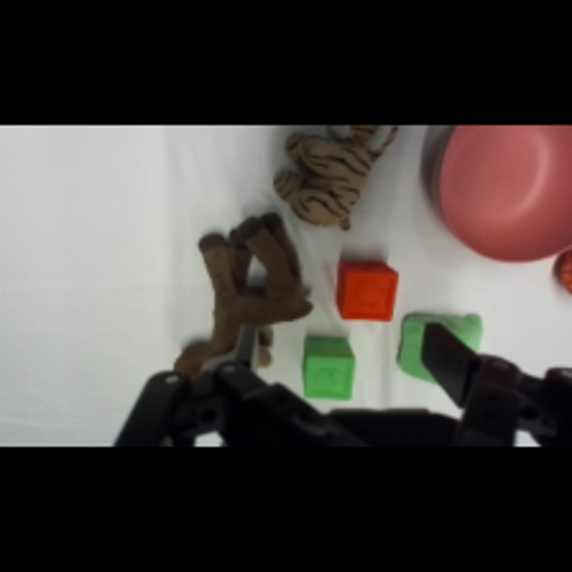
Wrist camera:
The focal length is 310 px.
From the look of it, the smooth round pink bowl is 34.7 centimetres from the camera.
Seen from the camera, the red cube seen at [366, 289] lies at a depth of 33.5 centimetres.
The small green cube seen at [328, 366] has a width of 6.1 centimetres.
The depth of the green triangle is 38.4 centimetres.
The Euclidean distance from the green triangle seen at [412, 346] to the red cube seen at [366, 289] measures 11.0 centimetres.
